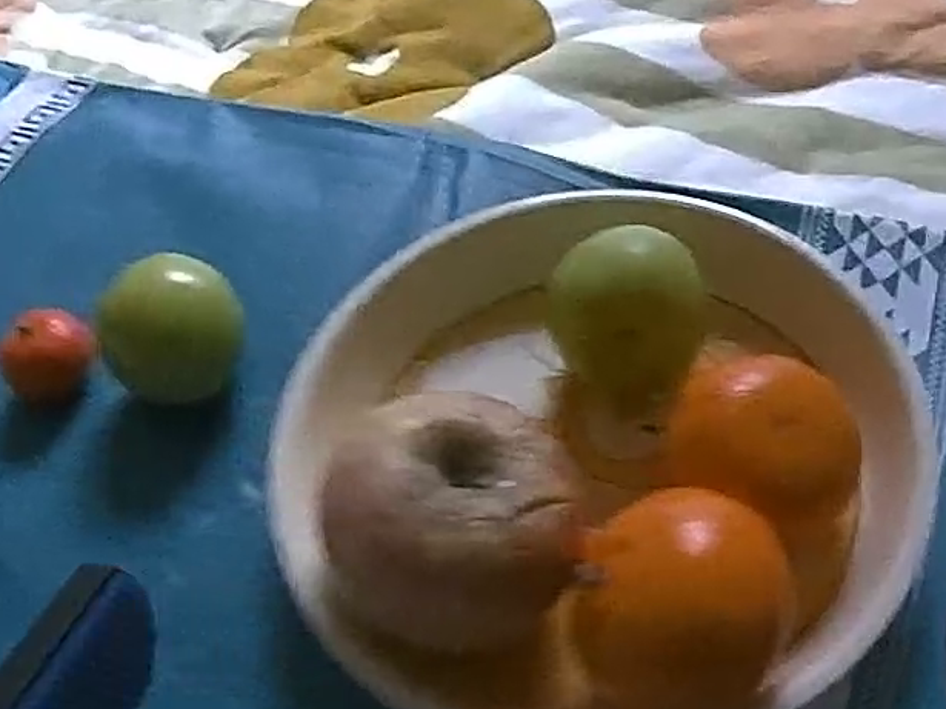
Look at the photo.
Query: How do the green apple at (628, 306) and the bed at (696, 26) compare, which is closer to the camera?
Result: green apple
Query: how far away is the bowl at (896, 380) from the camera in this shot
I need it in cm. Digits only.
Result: 27.7
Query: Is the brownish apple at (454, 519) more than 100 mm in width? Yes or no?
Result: No.
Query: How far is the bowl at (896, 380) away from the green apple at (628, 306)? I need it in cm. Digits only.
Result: 8.6
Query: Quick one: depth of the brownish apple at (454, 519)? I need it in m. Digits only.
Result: 0.222
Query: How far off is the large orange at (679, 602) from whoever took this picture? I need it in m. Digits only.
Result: 0.207
